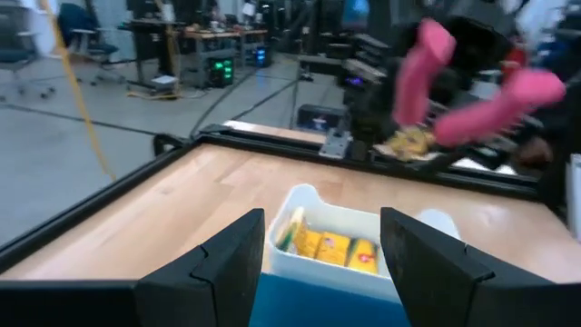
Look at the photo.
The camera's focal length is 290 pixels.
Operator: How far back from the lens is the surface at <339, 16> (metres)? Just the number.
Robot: 1.167
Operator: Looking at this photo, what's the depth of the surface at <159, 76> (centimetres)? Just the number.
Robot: 422.1
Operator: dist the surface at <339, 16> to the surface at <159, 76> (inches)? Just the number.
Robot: 148.9
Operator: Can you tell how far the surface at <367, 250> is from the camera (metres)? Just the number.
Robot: 0.372
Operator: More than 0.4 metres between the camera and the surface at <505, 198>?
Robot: Yes.
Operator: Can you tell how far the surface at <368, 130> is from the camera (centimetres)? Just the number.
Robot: 60.2
